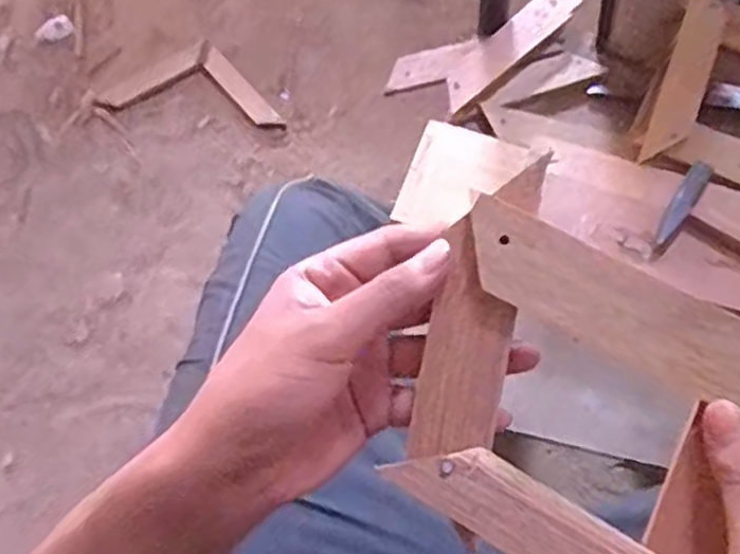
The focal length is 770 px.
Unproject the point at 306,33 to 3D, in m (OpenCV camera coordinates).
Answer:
(-0.096, -0.409, 1.345)

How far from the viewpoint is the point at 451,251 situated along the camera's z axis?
318 mm

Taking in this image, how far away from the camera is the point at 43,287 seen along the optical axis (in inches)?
47.87

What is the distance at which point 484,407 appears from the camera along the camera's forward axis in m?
0.318

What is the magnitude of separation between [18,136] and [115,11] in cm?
27.0

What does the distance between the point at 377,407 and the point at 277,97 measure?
1.011 meters

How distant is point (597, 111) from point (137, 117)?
824 millimetres

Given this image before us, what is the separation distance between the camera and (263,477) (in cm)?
31.3

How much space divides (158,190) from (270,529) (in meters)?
0.867

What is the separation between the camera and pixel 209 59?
1291mm

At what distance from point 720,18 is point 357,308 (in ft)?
1.657

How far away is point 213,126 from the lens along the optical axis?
1266 mm

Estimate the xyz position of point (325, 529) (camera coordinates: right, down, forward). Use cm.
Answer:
(-2.5, 15.9, 48.3)

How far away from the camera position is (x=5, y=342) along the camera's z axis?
1185 millimetres

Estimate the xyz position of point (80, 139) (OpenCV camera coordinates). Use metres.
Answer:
(-0.447, -0.216, 1.311)

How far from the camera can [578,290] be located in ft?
0.985

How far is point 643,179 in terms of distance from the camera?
0.645 metres

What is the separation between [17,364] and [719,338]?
43.11 inches
